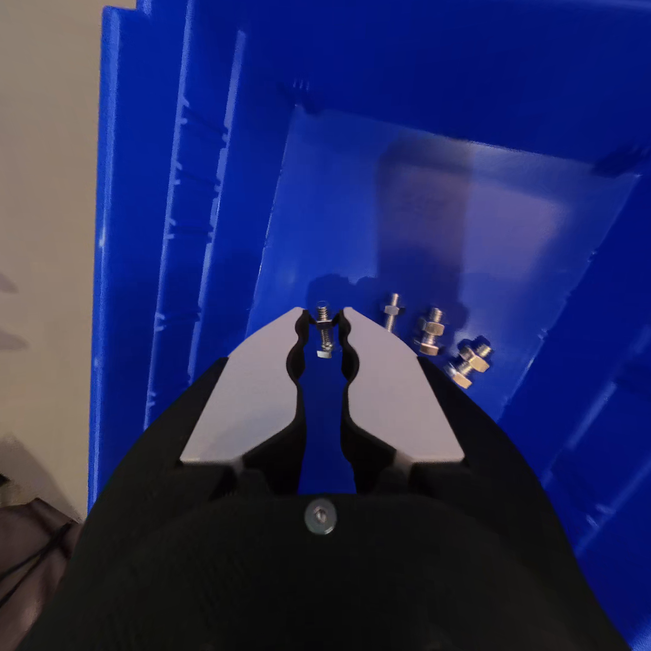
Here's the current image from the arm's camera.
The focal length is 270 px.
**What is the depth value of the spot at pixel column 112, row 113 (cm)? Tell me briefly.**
9 cm, roughly.

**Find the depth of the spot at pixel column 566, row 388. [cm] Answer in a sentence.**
Its depth is about 13 cm.

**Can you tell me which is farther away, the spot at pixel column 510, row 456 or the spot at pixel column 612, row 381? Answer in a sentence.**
The spot at pixel column 612, row 381 is further.

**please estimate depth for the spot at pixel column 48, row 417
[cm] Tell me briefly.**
Roughly 32 cm from the viewpoint.

